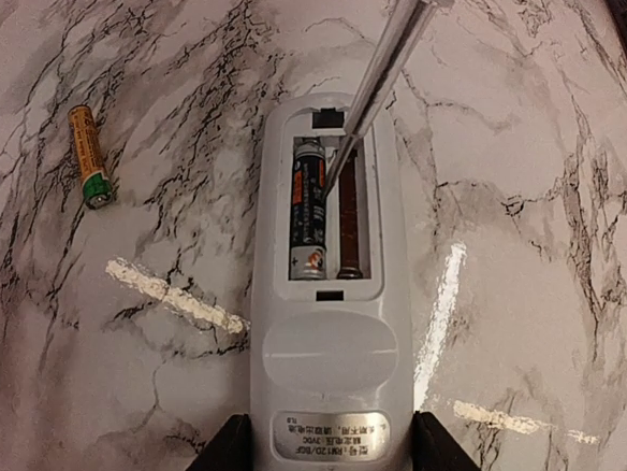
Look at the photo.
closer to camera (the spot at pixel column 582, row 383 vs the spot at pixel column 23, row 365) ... The spot at pixel column 23, row 365.
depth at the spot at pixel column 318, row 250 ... 96mm.
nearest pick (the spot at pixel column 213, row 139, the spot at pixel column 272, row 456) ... The spot at pixel column 272, row 456.
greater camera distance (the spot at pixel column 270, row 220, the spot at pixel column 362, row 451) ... The spot at pixel column 270, row 220.
